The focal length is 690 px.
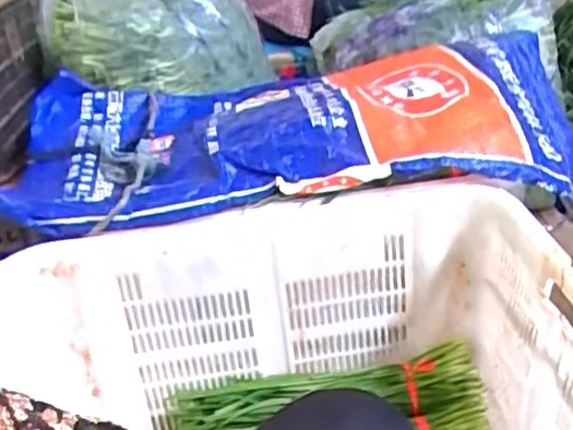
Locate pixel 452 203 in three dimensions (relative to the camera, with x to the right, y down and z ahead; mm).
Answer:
(216, -15, 893)

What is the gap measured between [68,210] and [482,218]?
54.4 centimetres

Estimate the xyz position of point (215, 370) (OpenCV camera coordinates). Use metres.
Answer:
(-0.103, 0.226, 1.004)

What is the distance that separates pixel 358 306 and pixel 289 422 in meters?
0.53

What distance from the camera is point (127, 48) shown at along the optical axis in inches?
51.96

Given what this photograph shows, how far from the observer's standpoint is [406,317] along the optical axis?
38.76 inches

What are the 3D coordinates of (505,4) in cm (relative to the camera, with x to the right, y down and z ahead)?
(40.4, -38.7, 126.3)

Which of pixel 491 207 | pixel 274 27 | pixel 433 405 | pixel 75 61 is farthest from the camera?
pixel 274 27

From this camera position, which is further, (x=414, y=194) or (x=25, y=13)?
(x=25, y=13)

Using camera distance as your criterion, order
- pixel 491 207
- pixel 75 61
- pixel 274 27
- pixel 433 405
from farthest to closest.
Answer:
1. pixel 274 27
2. pixel 75 61
3. pixel 433 405
4. pixel 491 207

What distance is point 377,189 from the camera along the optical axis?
904 millimetres

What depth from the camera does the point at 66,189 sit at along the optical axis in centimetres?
107.9

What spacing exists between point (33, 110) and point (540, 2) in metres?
0.96

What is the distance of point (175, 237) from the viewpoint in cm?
90.0

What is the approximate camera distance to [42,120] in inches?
48.16

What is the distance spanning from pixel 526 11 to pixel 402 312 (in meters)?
0.66

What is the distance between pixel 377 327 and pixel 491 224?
0.23 meters

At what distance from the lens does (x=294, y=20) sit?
160.9 cm

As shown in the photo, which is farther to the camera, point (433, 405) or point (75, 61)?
point (75, 61)

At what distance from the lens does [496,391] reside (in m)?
0.93

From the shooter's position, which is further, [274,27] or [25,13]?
[274,27]

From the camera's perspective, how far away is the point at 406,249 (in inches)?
36.15

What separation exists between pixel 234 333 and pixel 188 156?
0.848 ft
